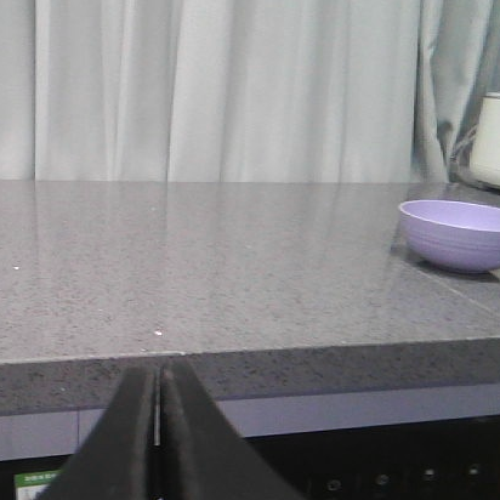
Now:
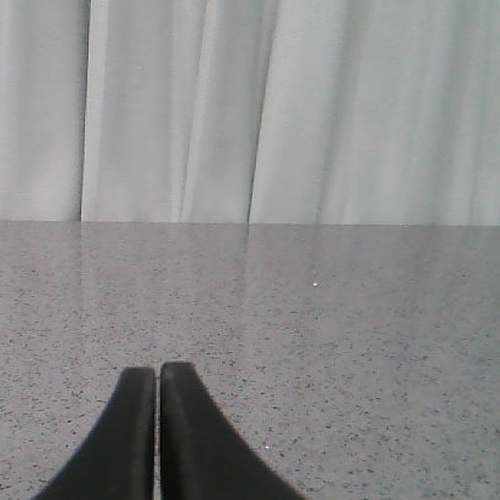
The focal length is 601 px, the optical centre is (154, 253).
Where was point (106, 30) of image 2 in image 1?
[49, 33]
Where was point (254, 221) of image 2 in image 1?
[171, 180]
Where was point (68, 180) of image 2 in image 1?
[24, 148]
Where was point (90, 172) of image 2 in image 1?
[41, 142]
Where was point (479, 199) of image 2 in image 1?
[347, 163]
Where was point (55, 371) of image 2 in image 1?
[8, 252]
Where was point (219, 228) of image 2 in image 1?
[141, 184]
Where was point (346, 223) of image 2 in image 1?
[242, 182]
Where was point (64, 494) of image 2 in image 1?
on the gripper
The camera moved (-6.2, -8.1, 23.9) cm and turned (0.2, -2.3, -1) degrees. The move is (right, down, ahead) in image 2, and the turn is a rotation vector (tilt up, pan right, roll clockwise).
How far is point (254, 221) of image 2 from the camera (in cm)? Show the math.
Match in image 1: (171, 180)
Lens distortion: small
Without the rotation = (171, 180) rotated by (-0.2, 2.3, 1) degrees = (196, 183)
Disparity in x = 196 - 254 = -58 px
Pixels from centre = 196 - 154 = 42 px
Depth = (focal length × move right - pixels from centre × move ahead) / disparity = (601 × (-6.2) - 42 × 23.9) / (-58) = (-3726.2 - 1003.8) / (-58) = -4730 / (-58) = 81.6 cm
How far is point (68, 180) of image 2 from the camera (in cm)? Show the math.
Match in image 1: (24, 148)
Lens distortion: small
Without the rotation = (24, 148) rotated by (-0.2, 2.3, 1) degrees = (51, 149)
Disparity in y = 149 - 180 = -31 px
Pixels from centre = 149 - 253 = -104 px
Depth = (focal length × move down - pixels from centre × move ahead) / disparity = (601 × (-8.1) - (-104) × 23.9) / (-31) = (-4868.1 - (-2485.6)) / (-31) = -2382.5 / (-31) = 76.9 cm
